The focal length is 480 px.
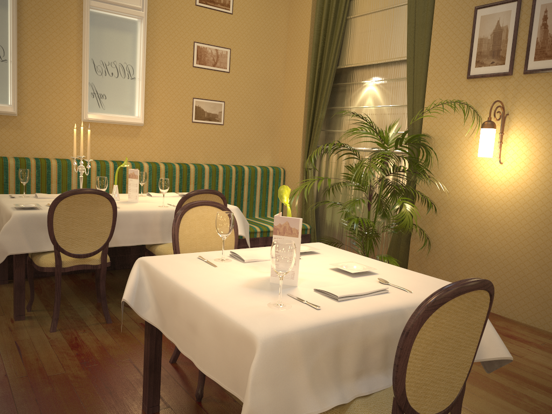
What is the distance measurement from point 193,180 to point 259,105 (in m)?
1.40

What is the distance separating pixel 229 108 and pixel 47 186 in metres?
2.38

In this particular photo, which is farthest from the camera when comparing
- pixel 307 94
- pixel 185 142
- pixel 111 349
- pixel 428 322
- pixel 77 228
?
pixel 307 94

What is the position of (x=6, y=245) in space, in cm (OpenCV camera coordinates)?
(-173, 24, 307)

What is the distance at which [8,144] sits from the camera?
15.4ft

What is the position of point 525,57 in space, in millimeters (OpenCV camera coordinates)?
(2007, -1197, 3841)

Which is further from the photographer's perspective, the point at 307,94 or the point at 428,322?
the point at 307,94

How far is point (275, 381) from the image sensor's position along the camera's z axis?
4.55ft

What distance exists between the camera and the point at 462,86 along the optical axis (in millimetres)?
4323

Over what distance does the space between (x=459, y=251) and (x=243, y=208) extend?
2789 mm

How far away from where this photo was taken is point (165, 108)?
5577mm

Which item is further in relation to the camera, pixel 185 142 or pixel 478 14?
pixel 185 142

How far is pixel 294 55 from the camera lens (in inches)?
249

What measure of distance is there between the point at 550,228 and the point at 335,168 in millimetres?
2740

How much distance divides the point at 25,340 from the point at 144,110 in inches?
121

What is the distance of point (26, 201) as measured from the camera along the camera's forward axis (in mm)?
3680

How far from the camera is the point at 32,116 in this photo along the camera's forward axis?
4793mm

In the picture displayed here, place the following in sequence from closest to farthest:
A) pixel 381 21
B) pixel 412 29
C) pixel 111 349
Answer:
pixel 111 349
pixel 412 29
pixel 381 21

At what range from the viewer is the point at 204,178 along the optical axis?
5.80 m

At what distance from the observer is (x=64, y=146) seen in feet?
16.4

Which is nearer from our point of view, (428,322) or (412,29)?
(428,322)

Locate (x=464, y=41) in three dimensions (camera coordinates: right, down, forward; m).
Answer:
(1.69, -1.49, 4.30)

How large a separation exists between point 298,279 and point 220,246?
965 millimetres
